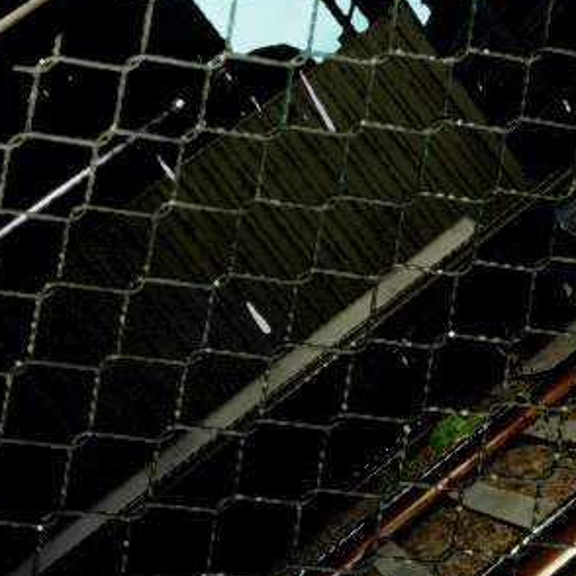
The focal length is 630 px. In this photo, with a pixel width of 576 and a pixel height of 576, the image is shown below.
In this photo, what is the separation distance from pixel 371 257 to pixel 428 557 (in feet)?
13.1

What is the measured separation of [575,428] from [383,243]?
11.8 ft

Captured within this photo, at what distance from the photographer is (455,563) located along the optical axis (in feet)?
11.9

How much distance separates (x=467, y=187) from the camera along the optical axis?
7676mm

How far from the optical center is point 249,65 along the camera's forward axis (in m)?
11.4

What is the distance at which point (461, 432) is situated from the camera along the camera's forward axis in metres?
4.73

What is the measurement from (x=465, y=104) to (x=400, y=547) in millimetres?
5344

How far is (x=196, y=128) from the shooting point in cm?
82

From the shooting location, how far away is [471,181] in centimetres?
773

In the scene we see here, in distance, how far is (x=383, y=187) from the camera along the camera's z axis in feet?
24.9

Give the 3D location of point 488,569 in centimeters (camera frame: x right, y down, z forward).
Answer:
(92, 128, 266)

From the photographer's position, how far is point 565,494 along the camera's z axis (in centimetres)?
355

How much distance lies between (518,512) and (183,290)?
4501 millimetres

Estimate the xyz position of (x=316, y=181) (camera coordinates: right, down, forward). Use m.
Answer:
(0.33, -1.13, 7.51)

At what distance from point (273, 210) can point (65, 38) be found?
758cm

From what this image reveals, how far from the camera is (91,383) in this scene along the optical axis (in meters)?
6.76

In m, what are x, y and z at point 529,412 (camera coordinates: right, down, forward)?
(1.95, 1.02, 4.94)
